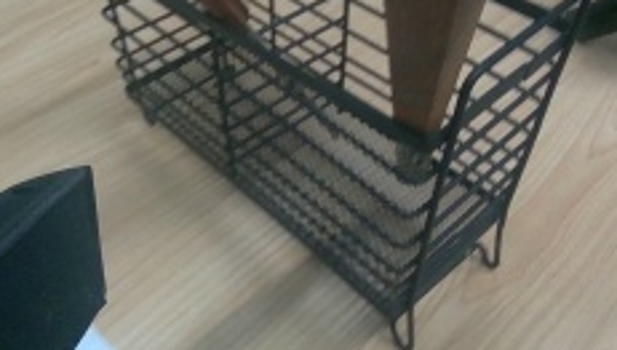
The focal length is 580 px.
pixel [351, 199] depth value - 0.31 m.
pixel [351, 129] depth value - 0.34 m.
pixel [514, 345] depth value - 0.25 m.
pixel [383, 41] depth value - 0.40 m.
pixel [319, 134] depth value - 0.34 m.
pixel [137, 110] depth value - 0.35 m.
